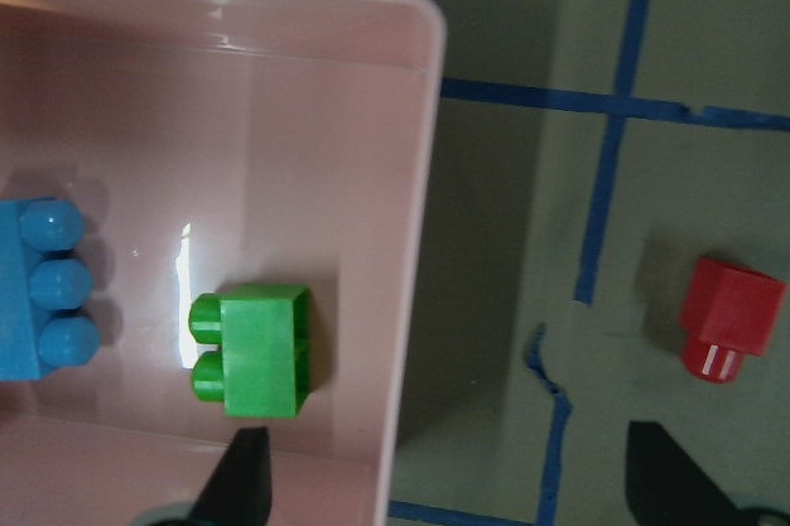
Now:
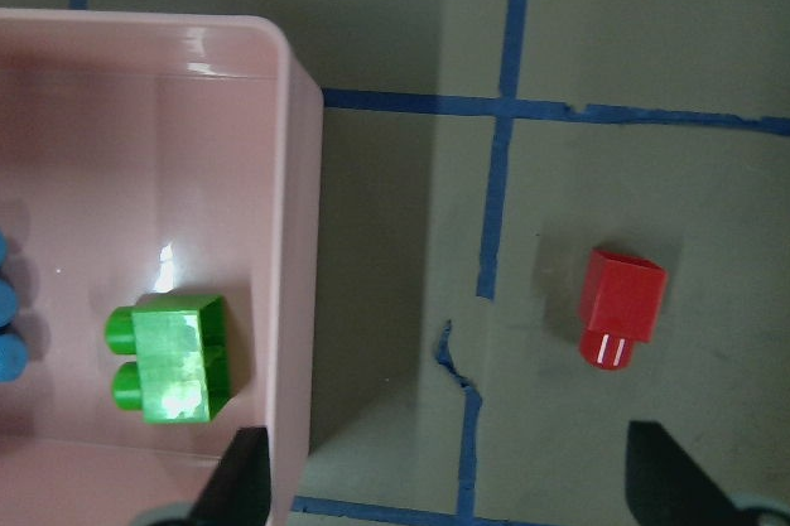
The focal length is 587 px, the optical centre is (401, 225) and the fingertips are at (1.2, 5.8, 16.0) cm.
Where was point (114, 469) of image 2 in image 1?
[187, 462]
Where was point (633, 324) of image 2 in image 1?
[746, 336]
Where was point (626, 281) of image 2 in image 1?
[743, 292]
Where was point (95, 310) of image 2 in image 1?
[172, 296]
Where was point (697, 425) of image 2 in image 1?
out of view
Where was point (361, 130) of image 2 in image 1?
[464, 121]
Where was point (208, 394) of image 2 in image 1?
[296, 389]
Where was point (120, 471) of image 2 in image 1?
[194, 464]
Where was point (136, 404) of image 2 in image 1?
[217, 395]
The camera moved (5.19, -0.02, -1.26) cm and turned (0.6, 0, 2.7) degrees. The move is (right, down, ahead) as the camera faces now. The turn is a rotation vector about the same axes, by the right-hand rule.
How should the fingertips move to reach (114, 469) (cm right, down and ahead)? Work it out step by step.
In image 1: (187, 462)
Lens distortion: small
With the camera's turn undone = (187, 462) rotated by (-0.6, 0, -2.7) degrees = (198, 479)
Parallax in x = 198 - 114 = 84 px
Pixels from centre = 198 - 401 = -203 px
Depth = (focal length * move right - pixels from centre * move ahead) / parallax = (587 * 5.19 - (-203) * (-1.26)) / 84 = (3046.53 - 255.78) / 84 = 2790.75 / 84 = 33.2 cm
Right of the camera = (x - centre x) * depth / focal length = (114 - 401) * 33.2 / 587 = -16.2 cm
Down from the camera = (y - centre y) * depth / focal length = (469 - 225) * 33.2 / 587 = 13.8 cm
From the fingertips = (right, down, depth) - fingertips = (-16.2, 13.8, 33.2) - (1.2, 5.8, 16.0) = (-17.4, 8.0, 17.2) cm
Is that point where the fingertips would close? no
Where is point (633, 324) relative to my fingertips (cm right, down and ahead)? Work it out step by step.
In image 1: (746, 336)
Lens distortion: small
With the camera's turn undone = (746, 336) rotated by (-0.6, 0, -2.7) degrees = (752, 326)
Parallax in x = 752 - 633 = 119 px
Pixels from centre = 752 - 401 = 351 px
Depth = (focal length * move right - pixels from centre * move ahead) / parallax = (587 * 5.19 - 351 * (-1.26)) / 119 = (3046.53 - (-442.26)) / 119 = 3488.79 / 119 = 29.3 cm
Right of the camera = (x - centre x) * depth / focal length = (633 - 401) * 29.3 / 587 = 11.6 cm
Down from the camera = (y - centre y) * depth / focal length = (324 - 225) * 29.3 / 587 = 4.9 cm
From the fingertips = (right, down, depth) - fingertips = (11.6, 4.9, 29.3) - (1.2, 5.8, 16.0) = (10.4, -0.9, 13.3) cm
Is that point where the fingertips would close? no
